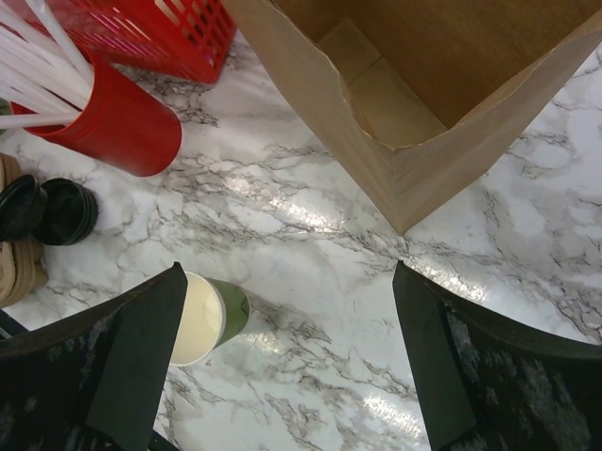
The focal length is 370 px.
> Measure how far the spot at <111, 86> and the spot at <550, 27> are from each other. (Unit: cm) Digits only.
37.8
> how far between the spot at <241, 296> and the spot at <183, 401>
(Unit: cm) Digits only.
16.1
> How far back from the lens is the spot at <466, 351> (cm)? Digits only.
8.4
> Camera-wise, the spot at <241, 296> or the spot at <550, 27>, which is closer?
spot at <550, 27>
> When you look at this picture and think about how far things are from the camera, which would you say is nearer, the spot at <111, 86> or the spot at <203, 255>?
spot at <111, 86>
> Tell me how far into the scene the spot at <183, 401> sits, measured from the camera. (Unit: cm) Digits only.
45.1
> Kindly provide the distance between the spot at <161, 40> and the spot at <466, 351>. (Unit: cm) Digits only.
41.8
